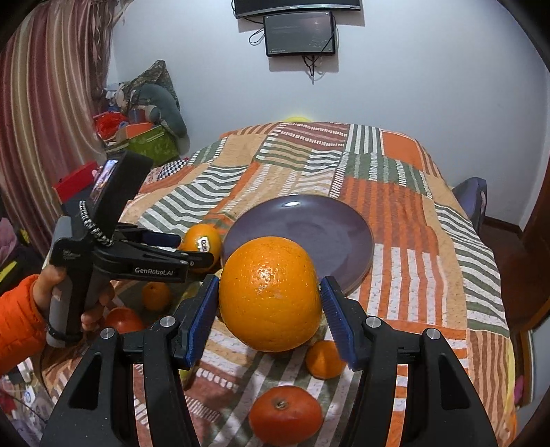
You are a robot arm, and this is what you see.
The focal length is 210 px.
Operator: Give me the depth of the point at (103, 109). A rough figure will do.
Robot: 1251 millimetres
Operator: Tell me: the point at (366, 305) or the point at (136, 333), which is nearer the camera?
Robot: the point at (136, 333)
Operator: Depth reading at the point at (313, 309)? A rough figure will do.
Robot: 101 millimetres
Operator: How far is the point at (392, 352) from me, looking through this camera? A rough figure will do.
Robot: 53 millimetres
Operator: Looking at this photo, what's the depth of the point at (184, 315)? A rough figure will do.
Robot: 75 millimetres
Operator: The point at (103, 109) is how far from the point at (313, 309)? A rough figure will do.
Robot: 2201 millimetres
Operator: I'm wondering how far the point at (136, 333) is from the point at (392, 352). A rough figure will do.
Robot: 93 millimetres
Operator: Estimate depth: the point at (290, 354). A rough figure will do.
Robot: 166 millimetres
